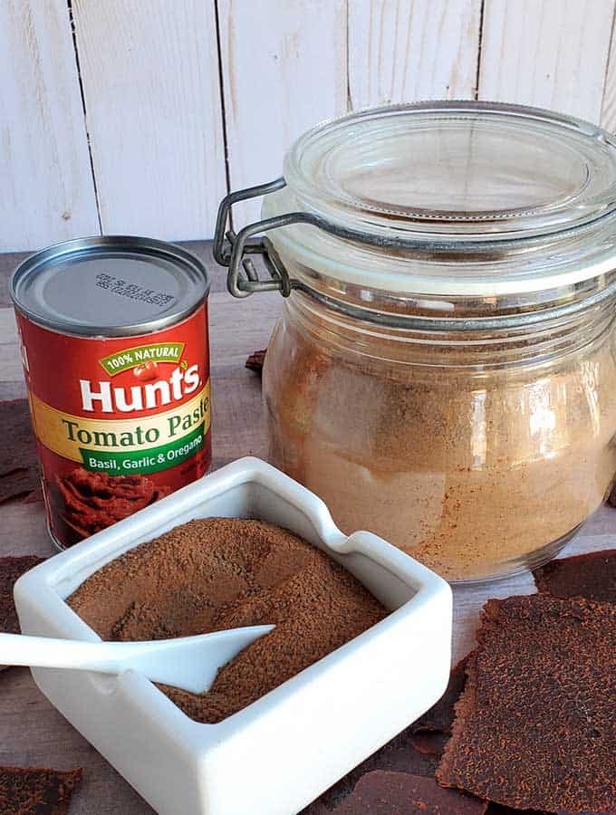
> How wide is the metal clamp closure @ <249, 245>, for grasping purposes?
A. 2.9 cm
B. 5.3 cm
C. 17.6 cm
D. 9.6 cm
A. 2.9 cm
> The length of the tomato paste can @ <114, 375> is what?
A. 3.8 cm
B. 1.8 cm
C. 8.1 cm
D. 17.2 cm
C. 8.1 cm
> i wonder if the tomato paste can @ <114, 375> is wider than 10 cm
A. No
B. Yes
A. No
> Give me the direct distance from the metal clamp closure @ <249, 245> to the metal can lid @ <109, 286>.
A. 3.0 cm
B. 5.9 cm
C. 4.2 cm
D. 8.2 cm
C. 4.2 cm
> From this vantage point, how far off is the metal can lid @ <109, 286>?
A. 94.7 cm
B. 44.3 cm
B. 44.3 cm
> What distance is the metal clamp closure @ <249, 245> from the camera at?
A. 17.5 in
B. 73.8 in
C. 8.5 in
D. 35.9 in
A. 17.5 in
